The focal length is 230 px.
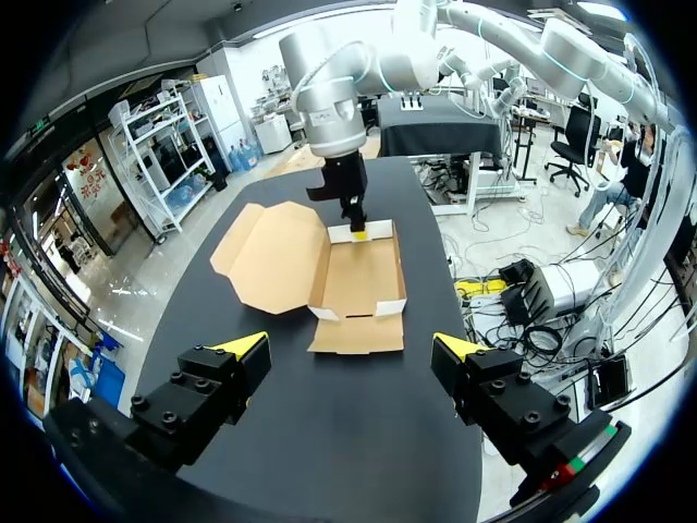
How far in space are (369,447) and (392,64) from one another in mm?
540

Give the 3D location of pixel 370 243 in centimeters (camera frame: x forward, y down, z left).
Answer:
(47.9, -2.5, -4.2)

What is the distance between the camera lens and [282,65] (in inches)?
134.62

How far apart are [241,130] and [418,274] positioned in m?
4.742

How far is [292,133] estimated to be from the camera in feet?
12.828

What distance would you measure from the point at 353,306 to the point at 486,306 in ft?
2.979

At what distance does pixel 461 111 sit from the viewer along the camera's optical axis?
1.249 meters

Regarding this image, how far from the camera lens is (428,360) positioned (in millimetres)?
292

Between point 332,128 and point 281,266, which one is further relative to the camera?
point 281,266

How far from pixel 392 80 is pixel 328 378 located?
1.522 ft

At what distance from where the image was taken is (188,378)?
0.190 ft

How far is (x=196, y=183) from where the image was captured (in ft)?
9.364

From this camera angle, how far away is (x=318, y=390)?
29.1 centimetres

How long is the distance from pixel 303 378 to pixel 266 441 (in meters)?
0.123

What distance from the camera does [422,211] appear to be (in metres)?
0.527

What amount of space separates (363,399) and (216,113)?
14.754ft

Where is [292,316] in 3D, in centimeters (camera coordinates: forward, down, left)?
(39.2, 10.9, 10.4)

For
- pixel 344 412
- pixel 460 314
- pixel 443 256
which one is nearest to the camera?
pixel 344 412

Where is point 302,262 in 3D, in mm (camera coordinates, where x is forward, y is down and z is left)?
(407, 12, 87)

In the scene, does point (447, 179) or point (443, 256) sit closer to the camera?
point (443, 256)

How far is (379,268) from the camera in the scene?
0.428 m

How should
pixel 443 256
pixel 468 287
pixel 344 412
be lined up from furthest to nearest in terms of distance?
pixel 468 287
pixel 443 256
pixel 344 412

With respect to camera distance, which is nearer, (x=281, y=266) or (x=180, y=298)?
(x=281, y=266)
